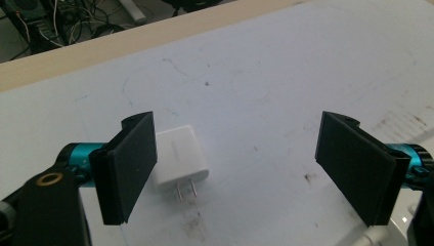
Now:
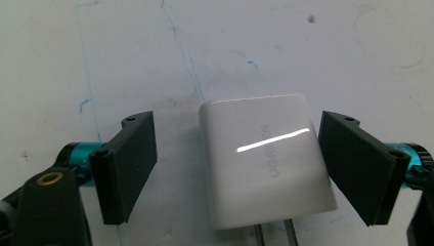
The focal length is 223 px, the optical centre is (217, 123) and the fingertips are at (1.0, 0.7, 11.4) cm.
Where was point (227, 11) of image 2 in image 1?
[159, 88]
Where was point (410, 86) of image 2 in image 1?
[262, 110]
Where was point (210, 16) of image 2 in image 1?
[150, 92]
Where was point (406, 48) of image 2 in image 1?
[259, 90]
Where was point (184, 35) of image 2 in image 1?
[137, 105]
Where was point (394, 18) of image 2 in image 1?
[252, 75]
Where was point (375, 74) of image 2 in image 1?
[242, 107]
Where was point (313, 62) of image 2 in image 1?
[208, 106]
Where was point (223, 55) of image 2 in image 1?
[158, 112]
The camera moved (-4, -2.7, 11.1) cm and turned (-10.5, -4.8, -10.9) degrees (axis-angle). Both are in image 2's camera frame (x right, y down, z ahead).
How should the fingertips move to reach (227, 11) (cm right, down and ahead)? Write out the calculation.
Match in image 1: (159, 88)
Lens distortion: small
Corrected for the turn = (159, 88) rotated by (10.5, 4.8, 10.9) degrees = (188, 36)
Parallax in x = 188 - 227 = -39 px
Pixels from centre = 188 - 217 = -29 px
Depth = (focal length * move right - pixels from centre * move ahead) / parallax = (223 * (-4) - (-29) * 11.1) / (-39) = (-892 - (-321.9)) / (-39) = -570.1 / (-39) = 14.6 cm
Right of the camera = (x - centre x) * depth / focal length = (227 - 217) * 14.6 / 223 = 0.7 cm
Down from the camera = (y - centre y) * depth / focal length = (11 - 123) * 14.6 / 223 = -7.3 cm
From the fingertips = (right, down, depth) - fingertips = (0.7, -7.3, 14.6) - (1.0, 0.7, 11.4) = (-0.3, -8.0, 3.2) cm
Would closing now pinch that exact spot? no
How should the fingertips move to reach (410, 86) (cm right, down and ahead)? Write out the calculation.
Match in image 1: (262, 110)
Lens distortion: small
Corrected for the turn = (262, 110) rotated by (10.5, 4.8, 10.9) degrees = (289, 79)
Parallax in x = 289 - 410 = -121 px
Pixels from centre = 289 - 217 = 72 px
Depth = (focal length * move right - pixels from centre * move ahead) / parallax = (223 * (-4) - 72 * 11.1) / (-121) = (-892 - 799.2) / (-121) = -1691.2 / (-121) = 14.0 cm
Right of the camera: about 12.3 cm
Down from the camera: about -2.3 cm
From the fingertips = (right, down, depth) - fingertips = (12.3, -2.3, 14.0) - (1.0, 0.7, 11.4) = (11.3, -3.0, 2.6) cm
Would closing now pinch that exact spot? no
